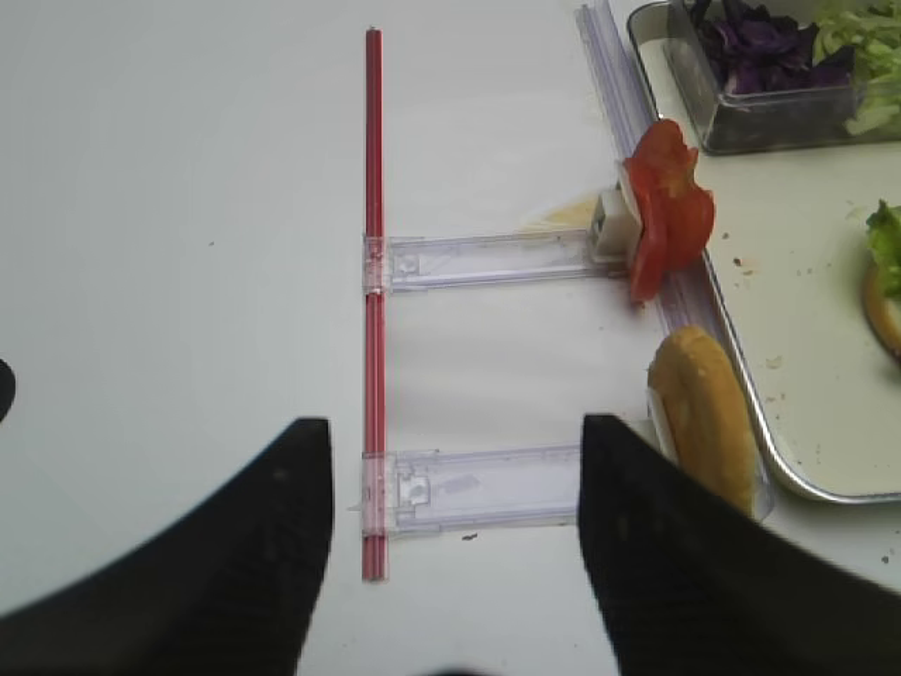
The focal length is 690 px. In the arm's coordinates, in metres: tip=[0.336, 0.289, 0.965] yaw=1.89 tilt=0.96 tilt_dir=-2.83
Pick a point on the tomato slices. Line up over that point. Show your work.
Tomato slices: at (665, 211)
Spot straight below the gripper: (447, 643)
Offset right in the image ≈ 0.116 m
Offset up in the image ≈ 0.197 m
Image right, in the arm's axes = (cos(yaw), sin(yaw)) = (cos(1.89), sin(1.89)) = (-0.314, 0.949)
Image up, in the arm's axes = (-sin(yaw), cos(yaw)) = (-0.949, -0.314)
Move = offset right × image right + offset up × image up = 0.116 × (-0.314, 0.949) + 0.197 × (-0.949, -0.314) = (-0.223, 0.048) m
New position = tip + move = (0.336, 0.289) + (-0.223, 0.048) = (0.113, 0.337) m
Distance to move = √((-0.223)² + 0.048²) = 0.228 m
Lined up before the move (within 0.02 m)? 0.228 ≥ 0.02, so no
